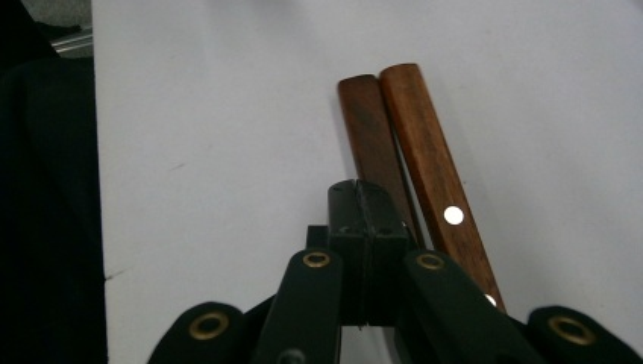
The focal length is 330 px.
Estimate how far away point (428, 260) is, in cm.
6.7
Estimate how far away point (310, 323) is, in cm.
5.1
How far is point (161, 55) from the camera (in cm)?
15.0
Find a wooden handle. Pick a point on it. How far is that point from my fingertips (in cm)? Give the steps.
Where the fingertips would meet: pixel (347, 201), depth ≈ 11.2 cm
Wooden handle: pixel (457, 238), depth ≈ 10.1 cm
Ahead = object depth - fingertip depth = 10.1 - 11.2 = -1.1 cm
Right of the fingertips ≈ 3.3 cm
Down from the fingertips ≈ 1.1 cm
Straight-line distance = √(ahead² + right² + down²) = √((-1.1)² + 3.3² + 1.1²) = 3.6 cm
